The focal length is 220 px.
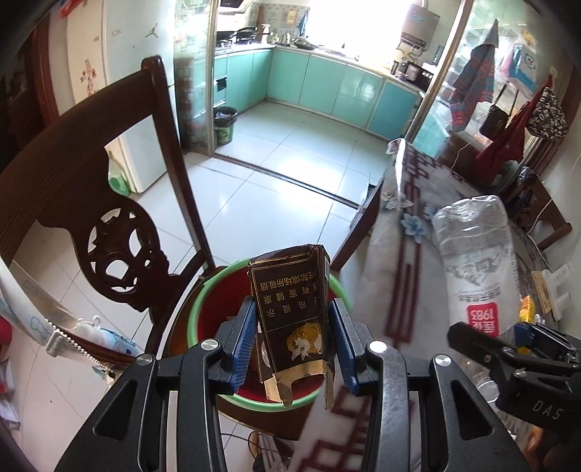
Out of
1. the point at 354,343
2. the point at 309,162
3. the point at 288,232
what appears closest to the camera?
the point at 354,343

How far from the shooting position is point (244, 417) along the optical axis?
0.39 metres

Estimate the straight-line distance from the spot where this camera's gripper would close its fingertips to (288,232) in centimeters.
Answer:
113.8

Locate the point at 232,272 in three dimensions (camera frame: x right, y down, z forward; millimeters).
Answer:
(-94, 44, 355)

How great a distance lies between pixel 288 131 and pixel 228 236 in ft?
4.39

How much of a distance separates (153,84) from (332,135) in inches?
83.58

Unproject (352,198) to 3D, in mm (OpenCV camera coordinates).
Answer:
(437, -331, 1527)

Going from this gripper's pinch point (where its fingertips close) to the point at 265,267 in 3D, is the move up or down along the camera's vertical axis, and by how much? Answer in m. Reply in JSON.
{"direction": "up", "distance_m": 0.023}

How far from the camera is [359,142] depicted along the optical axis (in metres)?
2.08

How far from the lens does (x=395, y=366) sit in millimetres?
63

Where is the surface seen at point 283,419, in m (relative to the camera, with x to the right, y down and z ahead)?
(-0.017, 0.401, 0.400)

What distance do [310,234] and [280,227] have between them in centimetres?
17.7

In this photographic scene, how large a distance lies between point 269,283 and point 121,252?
31.5 cm

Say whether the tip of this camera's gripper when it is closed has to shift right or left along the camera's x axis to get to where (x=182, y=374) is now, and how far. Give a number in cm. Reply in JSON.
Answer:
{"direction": "left", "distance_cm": 3.6}

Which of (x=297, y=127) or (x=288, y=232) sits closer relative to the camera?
(x=288, y=232)

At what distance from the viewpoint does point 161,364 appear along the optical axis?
68mm

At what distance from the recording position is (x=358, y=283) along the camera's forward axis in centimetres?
112.0

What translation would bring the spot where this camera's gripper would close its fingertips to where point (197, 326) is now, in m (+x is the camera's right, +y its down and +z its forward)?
(-0.135, 0.083, 0.160)

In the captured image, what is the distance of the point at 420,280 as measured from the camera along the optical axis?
0.973ft

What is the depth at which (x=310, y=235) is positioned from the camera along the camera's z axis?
128.2cm

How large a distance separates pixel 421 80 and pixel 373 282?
2729mm

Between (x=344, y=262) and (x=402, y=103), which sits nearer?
(x=344, y=262)

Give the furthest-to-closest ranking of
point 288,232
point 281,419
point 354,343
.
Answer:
1. point 288,232
2. point 281,419
3. point 354,343

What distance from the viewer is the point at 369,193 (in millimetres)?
1133

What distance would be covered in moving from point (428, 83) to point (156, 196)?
2876 mm

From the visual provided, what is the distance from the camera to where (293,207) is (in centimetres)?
138.2

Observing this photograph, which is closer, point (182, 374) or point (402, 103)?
point (182, 374)
